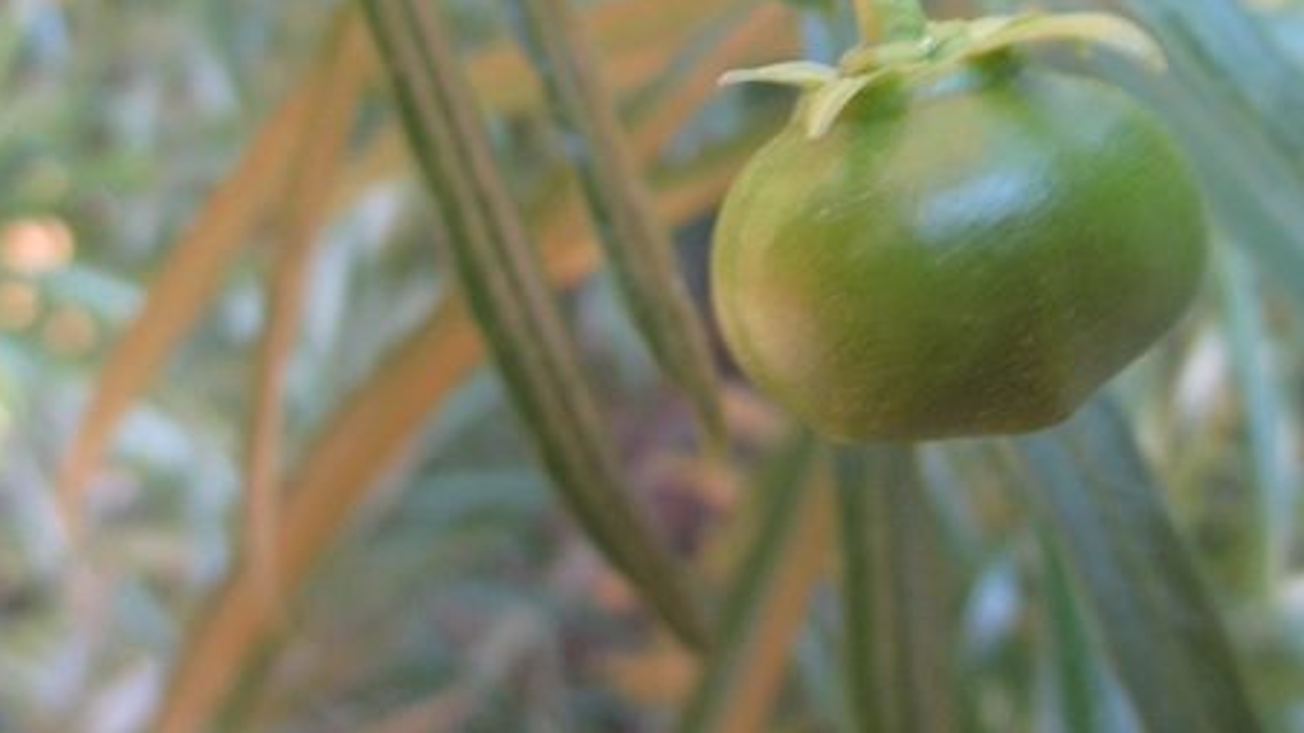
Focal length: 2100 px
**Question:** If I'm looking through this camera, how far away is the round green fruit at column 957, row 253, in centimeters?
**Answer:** About 13.0 centimeters.

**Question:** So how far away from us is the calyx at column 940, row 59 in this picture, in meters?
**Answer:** About 0.136 meters.

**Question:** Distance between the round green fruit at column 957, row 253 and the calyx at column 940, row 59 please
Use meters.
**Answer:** About 0.013 meters.

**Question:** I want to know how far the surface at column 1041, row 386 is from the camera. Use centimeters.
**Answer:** About 13.5 centimeters.

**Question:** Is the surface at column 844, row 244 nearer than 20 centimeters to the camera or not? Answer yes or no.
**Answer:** Yes.

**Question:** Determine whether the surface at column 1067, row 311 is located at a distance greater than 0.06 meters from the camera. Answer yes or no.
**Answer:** Yes.

